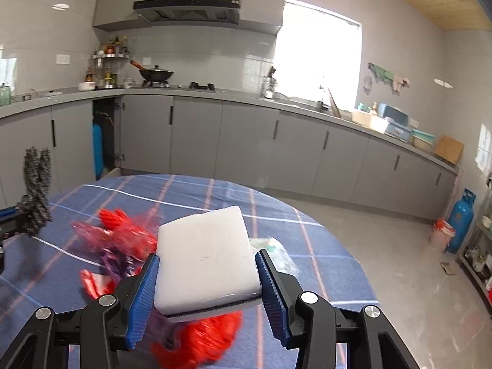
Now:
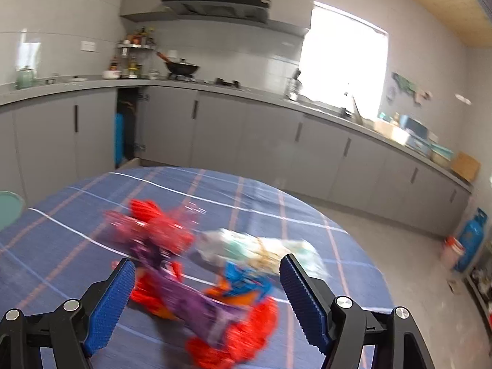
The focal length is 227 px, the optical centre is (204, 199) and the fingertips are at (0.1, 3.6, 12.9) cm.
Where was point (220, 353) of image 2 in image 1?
[181, 355]
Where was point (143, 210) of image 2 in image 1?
[109, 219]
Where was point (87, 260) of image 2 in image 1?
[61, 271]
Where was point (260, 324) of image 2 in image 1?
[222, 324]
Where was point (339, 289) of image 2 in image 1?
[311, 283]
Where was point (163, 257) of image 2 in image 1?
[128, 263]
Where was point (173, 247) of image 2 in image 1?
[137, 253]
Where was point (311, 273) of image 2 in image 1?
[281, 269]
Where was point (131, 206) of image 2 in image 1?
[100, 216]
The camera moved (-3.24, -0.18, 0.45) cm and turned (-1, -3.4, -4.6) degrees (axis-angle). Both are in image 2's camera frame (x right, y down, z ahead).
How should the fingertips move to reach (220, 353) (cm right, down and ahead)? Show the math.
Match in image 1: (181, 355)
Lens distortion: too large to triangulate
Estimated depth ~ 15.2 cm
Right of the camera ~ 1.2 cm
Down from the camera ~ 12.4 cm
Offset = (right, down, depth) - fingertips = (1.2, 12.4, 15.2) - (0.1, 3.6, 12.9) = (1.1, 8.8, 2.3) cm
Between the fingers? no
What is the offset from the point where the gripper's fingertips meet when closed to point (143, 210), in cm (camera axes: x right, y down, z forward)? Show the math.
Match in image 1: (109, 219)
Lens distortion: too large to triangulate
Estimated depth ~ 31.7 cm
Right of the camera ~ -8.8 cm
Down from the camera ~ 1.6 cm
Offset = (right, down, depth) - fingertips = (-8.8, 1.6, 31.7) - (0.1, 3.6, 12.9) = (-8.9, -2.0, 18.8) cm
Between the fingers? no
